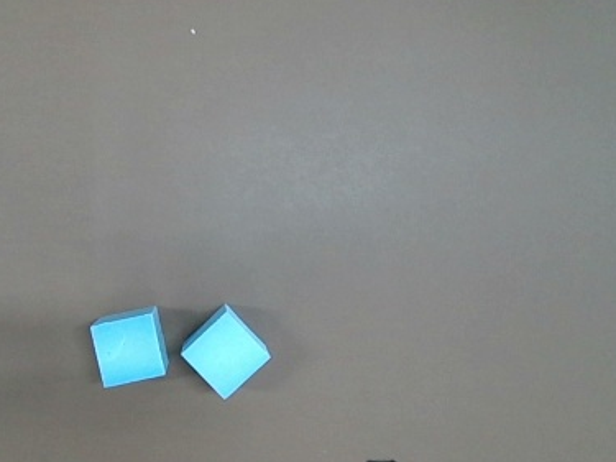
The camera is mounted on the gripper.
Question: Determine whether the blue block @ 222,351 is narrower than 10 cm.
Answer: Yes.

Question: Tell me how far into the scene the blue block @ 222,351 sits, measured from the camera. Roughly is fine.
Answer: 60 cm.

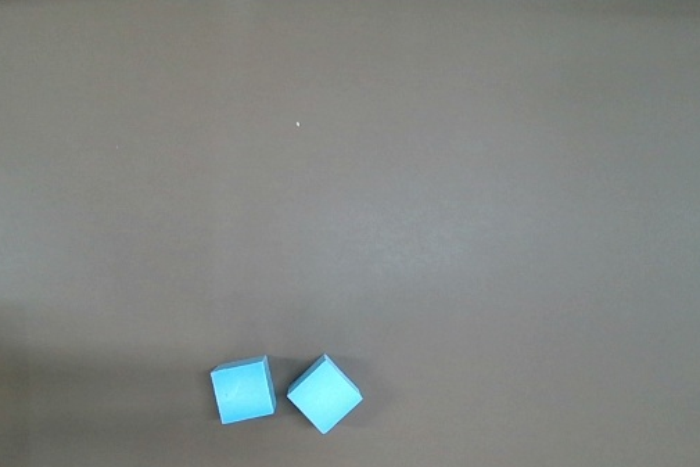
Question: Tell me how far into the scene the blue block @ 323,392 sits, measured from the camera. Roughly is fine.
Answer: 60 cm.

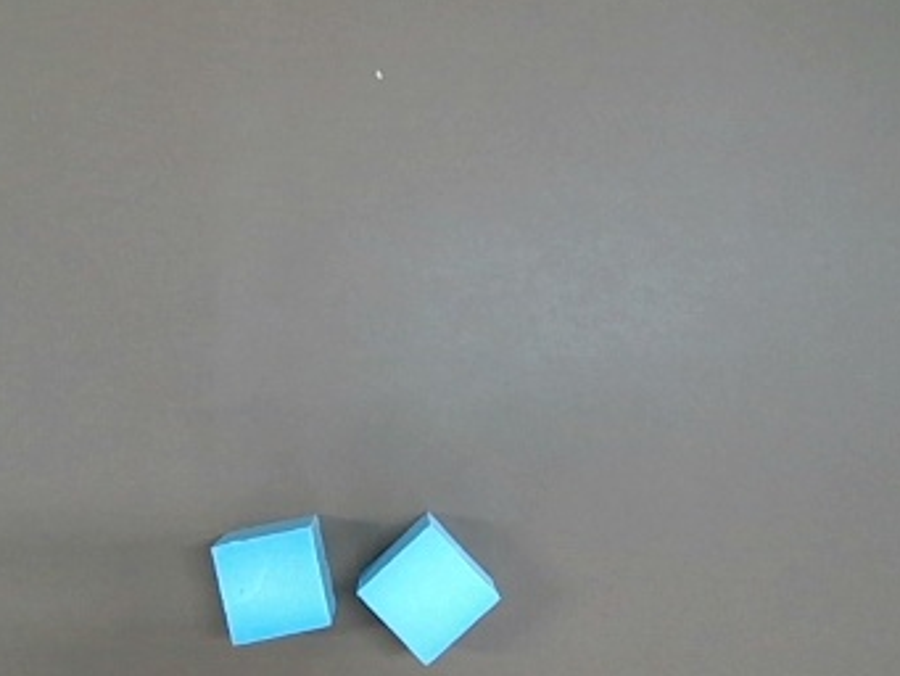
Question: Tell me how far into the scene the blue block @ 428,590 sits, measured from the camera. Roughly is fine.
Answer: 60 cm.

